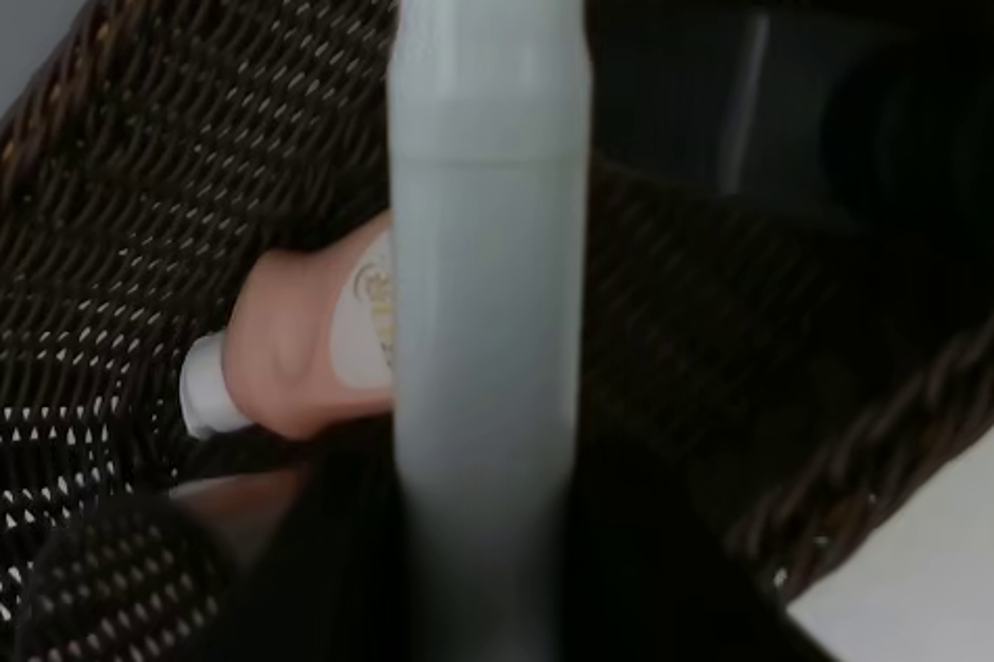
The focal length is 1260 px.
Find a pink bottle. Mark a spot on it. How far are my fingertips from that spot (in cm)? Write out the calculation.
Where the fingertips would meet: at (482, 477), depth ≈ 12.4 cm
Pink bottle: at (299, 364), depth ≈ 33.3 cm
Forward = object depth − fingertip depth = 33.3 − 12.4 = 20.9 cm
Right of the fingertips ≈ -4.2 cm
Down from the fingertips ≈ 2.1 cm
Total distance = √(forward² + right² + down²) = √(20.9² + (-4.2)² + 2.1²) = 21.4 cm
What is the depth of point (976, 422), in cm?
20.4
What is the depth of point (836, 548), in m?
0.212
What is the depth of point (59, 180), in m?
0.323
